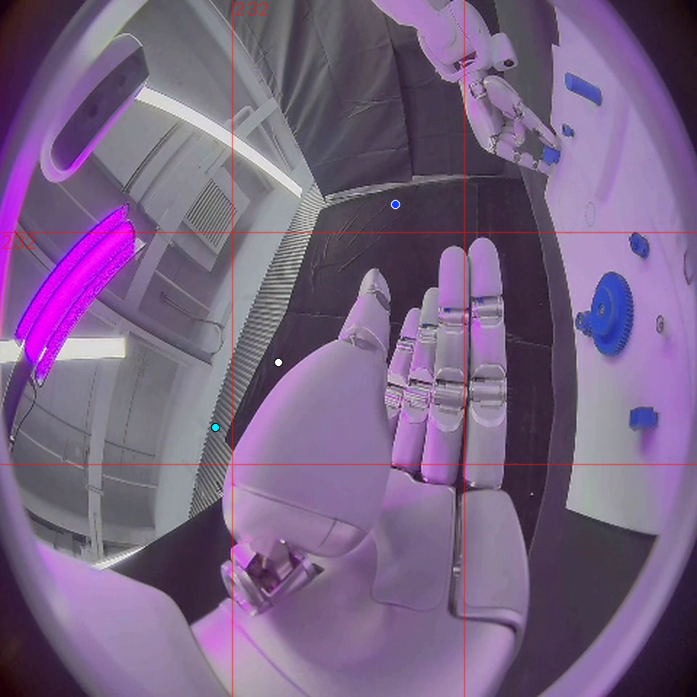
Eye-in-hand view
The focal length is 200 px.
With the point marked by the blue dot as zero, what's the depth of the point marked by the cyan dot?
16.0 cm.
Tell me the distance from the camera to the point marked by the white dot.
108.2 cm.
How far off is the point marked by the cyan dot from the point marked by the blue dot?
172.4 cm.
